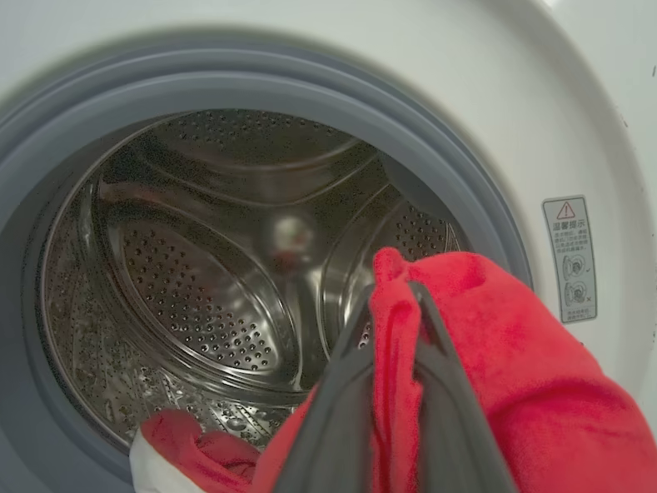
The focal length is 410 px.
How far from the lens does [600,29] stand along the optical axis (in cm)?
16.4

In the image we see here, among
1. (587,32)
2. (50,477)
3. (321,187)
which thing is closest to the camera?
(587,32)

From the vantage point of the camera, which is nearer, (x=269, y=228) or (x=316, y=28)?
(x=316, y=28)

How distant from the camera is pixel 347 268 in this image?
1.827ft

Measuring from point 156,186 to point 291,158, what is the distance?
0.18 metres

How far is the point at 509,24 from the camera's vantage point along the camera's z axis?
17.6cm

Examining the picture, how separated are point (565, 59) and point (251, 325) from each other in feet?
1.65

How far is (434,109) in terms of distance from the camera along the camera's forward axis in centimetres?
18.8

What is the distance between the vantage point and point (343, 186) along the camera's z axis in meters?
0.54

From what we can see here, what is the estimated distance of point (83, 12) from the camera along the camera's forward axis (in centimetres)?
18.0

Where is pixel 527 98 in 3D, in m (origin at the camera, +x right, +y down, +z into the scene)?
(0.096, -0.072, 0.186)

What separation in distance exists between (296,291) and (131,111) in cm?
40.8

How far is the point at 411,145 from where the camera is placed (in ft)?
0.62

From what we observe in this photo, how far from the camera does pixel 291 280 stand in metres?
0.58

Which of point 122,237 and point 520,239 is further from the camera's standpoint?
point 122,237

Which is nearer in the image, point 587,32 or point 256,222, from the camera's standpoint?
point 587,32

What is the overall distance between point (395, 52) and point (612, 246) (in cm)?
15.6

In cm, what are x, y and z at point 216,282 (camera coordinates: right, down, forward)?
(-14.8, 5.1, 58.0)

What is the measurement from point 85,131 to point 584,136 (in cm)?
23.4

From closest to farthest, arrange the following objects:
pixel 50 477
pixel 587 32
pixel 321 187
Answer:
pixel 587 32 < pixel 50 477 < pixel 321 187

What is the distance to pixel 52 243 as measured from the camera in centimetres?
28.7

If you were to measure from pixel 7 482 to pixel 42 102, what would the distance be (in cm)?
20.7

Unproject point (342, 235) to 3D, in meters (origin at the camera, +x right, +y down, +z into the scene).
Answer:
(0.020, -0.014, 0.554)
